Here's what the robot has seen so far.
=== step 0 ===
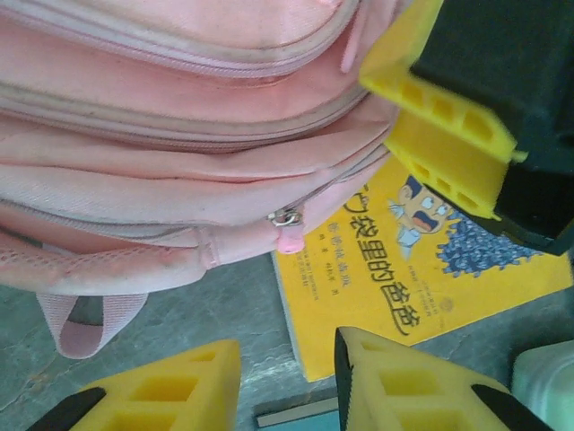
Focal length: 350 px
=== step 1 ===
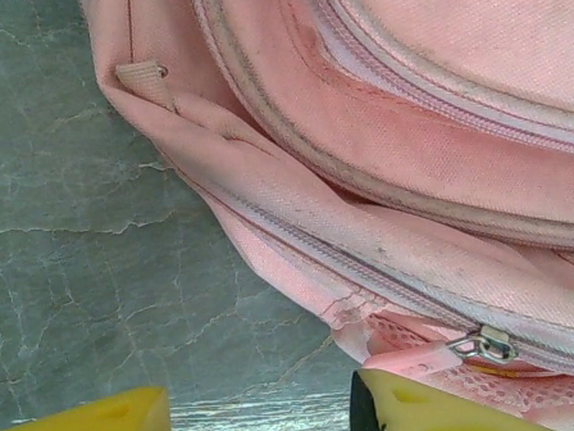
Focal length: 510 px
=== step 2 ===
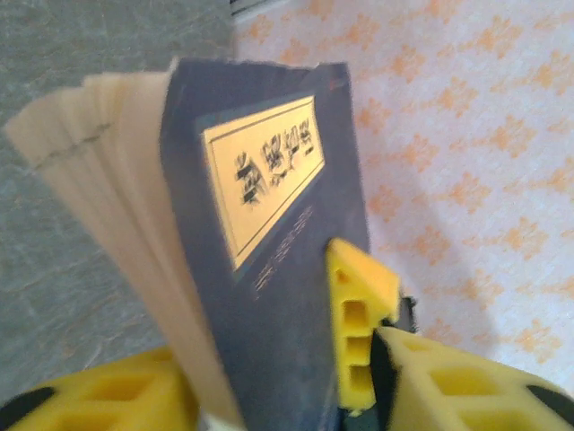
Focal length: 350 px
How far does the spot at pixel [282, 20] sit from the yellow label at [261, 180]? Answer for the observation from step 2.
Best guess: 640 millimetres.
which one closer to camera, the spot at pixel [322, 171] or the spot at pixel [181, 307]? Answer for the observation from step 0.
The spot at pixel [322, 171] is closer to the camera.
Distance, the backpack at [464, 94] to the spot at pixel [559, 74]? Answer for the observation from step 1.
Just about 24 millimetres.
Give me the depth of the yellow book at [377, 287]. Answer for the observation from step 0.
Roughly 222 millimetres.
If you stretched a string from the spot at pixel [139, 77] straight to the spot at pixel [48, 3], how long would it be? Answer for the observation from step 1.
Roughly 68 millimetres.
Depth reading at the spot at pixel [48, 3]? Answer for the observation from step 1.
166 millimetres, roughly.
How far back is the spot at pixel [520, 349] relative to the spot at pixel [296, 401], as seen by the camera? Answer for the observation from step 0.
Looks like 39 millimetres.
